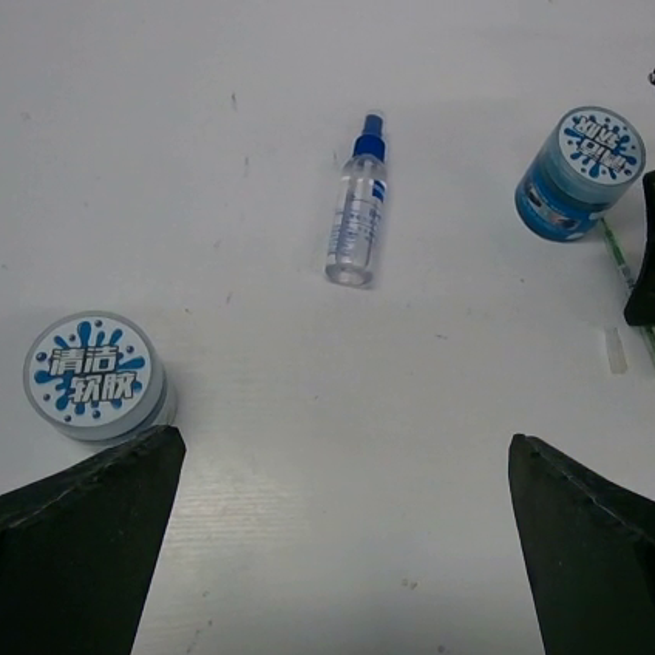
Side to side, the width of the bottle @ (351,263) is about 2.9 centimeters.
From where the picture was taken, the bottle @ (351,263) is about 38.7 centimeters away.
